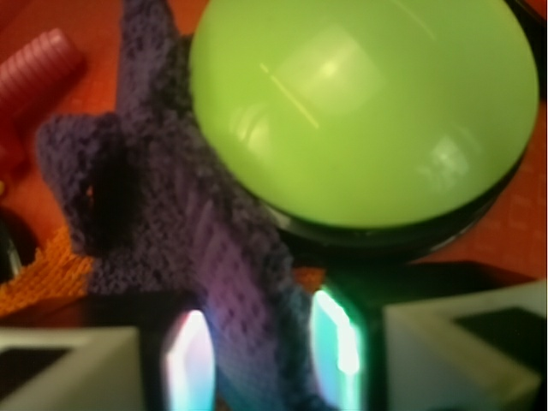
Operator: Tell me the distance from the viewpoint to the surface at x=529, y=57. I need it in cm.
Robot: 4.5 centimeters.
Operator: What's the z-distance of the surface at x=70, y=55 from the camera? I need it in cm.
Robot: 10.3 centimeters.
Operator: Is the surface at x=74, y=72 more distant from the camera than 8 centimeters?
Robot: Yes.
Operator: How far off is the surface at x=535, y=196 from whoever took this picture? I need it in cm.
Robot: 7.0 centimeters.
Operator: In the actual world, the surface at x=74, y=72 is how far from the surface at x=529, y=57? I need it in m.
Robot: 0.148 meters.
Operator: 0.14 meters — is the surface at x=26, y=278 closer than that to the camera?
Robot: Yes.
